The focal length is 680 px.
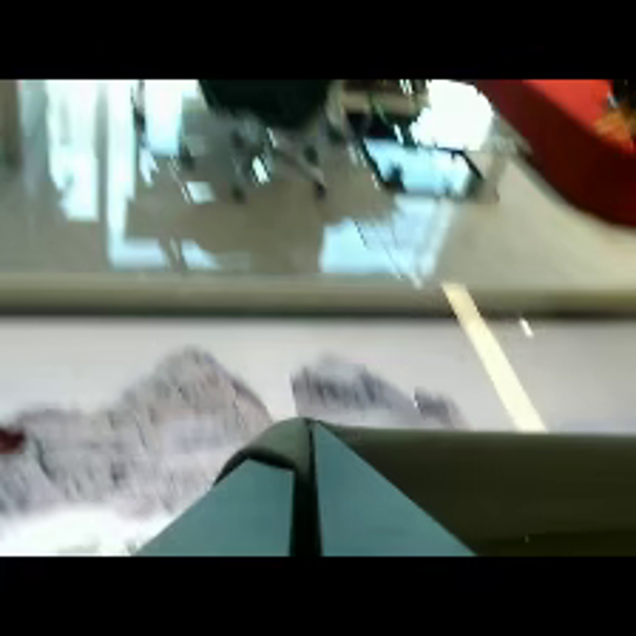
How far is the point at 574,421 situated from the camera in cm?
98.7

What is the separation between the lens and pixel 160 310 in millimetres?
1085

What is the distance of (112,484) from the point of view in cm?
81.4

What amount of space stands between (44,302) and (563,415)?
0.806 metres

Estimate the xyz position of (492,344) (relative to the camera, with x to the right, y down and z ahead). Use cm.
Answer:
(31.4, 2.6, 109.7)

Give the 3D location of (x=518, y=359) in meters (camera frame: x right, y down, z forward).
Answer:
(0.352, 0.048, 1.085)

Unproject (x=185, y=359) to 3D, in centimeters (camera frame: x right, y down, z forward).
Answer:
(-16.2, 4.4, 100.0)

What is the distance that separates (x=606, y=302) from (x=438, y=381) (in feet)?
1.379

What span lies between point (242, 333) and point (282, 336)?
62mm

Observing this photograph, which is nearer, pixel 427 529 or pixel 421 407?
pixel 427 529

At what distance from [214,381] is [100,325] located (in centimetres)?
21.5

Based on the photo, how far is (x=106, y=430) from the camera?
880mm

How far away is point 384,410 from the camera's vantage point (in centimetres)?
95.5

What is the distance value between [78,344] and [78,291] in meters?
0.112

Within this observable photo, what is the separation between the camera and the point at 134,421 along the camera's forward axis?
35.23 inches

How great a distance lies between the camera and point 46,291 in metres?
1.071

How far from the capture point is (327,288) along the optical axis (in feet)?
3.764

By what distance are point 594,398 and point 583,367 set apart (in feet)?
0.229

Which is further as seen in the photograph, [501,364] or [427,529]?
[501,364]

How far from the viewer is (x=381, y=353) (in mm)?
1051

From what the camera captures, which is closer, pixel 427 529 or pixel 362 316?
pixel 427 529
